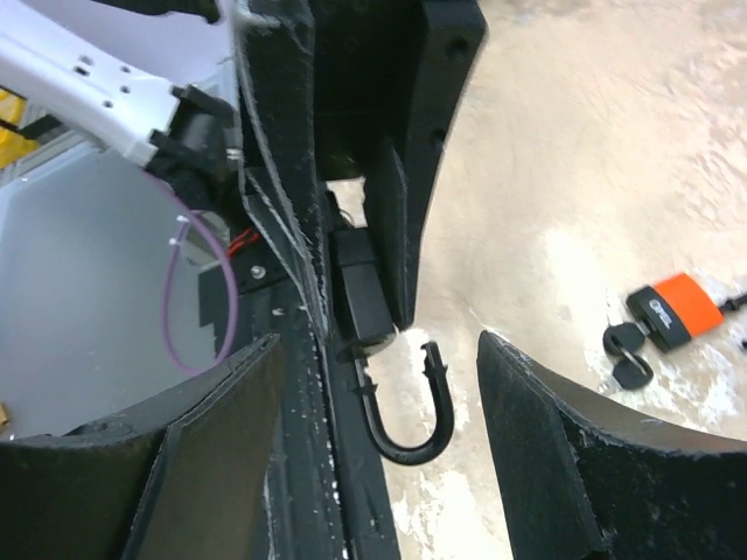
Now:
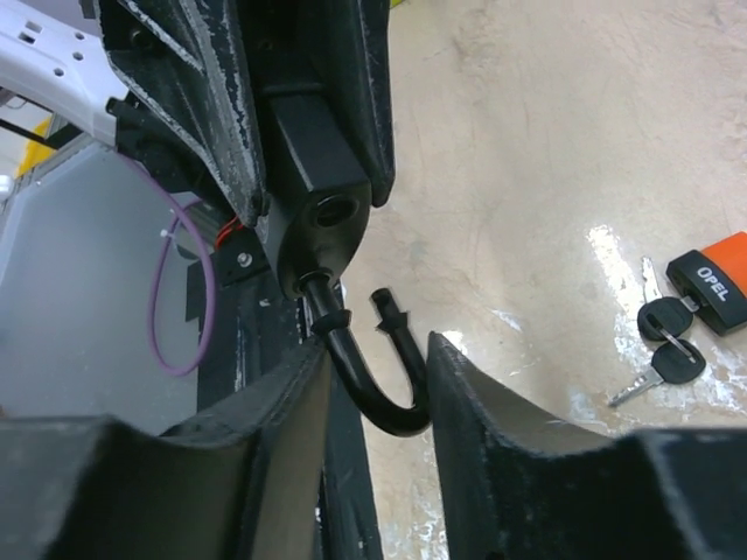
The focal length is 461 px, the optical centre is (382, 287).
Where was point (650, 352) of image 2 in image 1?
[612, 365]
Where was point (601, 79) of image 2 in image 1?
[577, 131]
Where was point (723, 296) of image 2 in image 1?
[668, 325]
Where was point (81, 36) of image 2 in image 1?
[127, 70]
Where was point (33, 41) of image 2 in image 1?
[86, 74]
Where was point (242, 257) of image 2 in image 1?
[255, 269]
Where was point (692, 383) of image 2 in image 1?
[643, 389]
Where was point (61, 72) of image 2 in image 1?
[110, 105]
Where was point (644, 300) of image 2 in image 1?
[608, 323]
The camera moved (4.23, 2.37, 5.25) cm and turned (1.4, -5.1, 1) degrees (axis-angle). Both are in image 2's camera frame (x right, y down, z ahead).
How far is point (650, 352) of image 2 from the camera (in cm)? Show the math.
In image 1: (612, 365)
Lens distortion: small
Without the rotation = (612, 365) rotated by (-1.4, 5.1, -1) degrees = (669, 376)
Disparity in y = 376 − 352 = 24 px
Pixels from centre = 376 − 287 = 89 px
Depth = (focal length × move down − pixels from centre × move ahead) / disparity = (461 × 2.37 − 89 × 5.25) / 24 = (1092.57 − 467.25) / 24 = 625.32 / 24 = 26.1 cm
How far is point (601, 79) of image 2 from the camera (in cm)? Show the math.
In image 1: (577, 131)
Lens distortion: small
Without the rotation = (577, 131) rotated by (-1.4, 5.1, -1) degrees = (623, 133)
Disparity in y = 133 − 79 = 54 px
Pixels from centre = 133 − 287 = -154 px
Depth = (focal length × move down − pixels from centre × move ahead) / disparity = (461 × 2.37 − (-154) × 5.25) / 54 = (1092.57 − (-808.5)) / 54 = 1901.07 / 54 = 35.2 cm
